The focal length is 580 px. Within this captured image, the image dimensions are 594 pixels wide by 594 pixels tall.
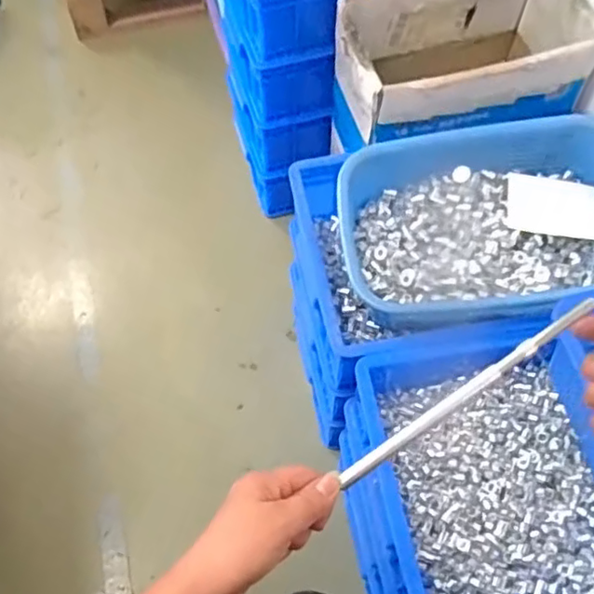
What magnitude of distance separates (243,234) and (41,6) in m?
0.99

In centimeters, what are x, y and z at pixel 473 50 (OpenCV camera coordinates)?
(26.0, -35.7, 103.1)

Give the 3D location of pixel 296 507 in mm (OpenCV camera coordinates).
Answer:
(-2, 142, 368)

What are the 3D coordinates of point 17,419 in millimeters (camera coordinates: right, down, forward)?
(-493, 217, 954)

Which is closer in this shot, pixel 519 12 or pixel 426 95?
pixel 426 95

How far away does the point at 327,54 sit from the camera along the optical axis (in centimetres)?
98.3

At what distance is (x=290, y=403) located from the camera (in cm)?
98.8

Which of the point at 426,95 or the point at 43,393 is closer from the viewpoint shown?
the point at 426,95

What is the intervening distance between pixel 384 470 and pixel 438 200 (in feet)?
1.25

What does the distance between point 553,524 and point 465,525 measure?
8.7 centimetres

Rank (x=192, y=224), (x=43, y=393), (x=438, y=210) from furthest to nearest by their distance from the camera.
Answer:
1. (x=192, y=224)
2. (x=43, y=393)
3. (x=438, y=210)

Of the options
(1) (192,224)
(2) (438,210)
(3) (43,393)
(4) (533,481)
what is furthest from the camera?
(1) (192,224)

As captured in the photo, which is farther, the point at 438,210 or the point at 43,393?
the point at 43,393

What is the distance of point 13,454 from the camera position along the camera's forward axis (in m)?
0.92

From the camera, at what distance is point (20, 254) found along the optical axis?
1.16 metres

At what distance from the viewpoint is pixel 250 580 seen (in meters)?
0.34

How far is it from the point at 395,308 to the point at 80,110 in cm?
103.5

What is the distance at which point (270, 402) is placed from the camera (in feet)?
3.24

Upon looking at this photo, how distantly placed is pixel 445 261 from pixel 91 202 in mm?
798

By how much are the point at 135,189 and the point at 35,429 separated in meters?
0.57

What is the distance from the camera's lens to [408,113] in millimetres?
831

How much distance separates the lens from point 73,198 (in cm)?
126.6

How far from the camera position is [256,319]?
105.2 centimetres
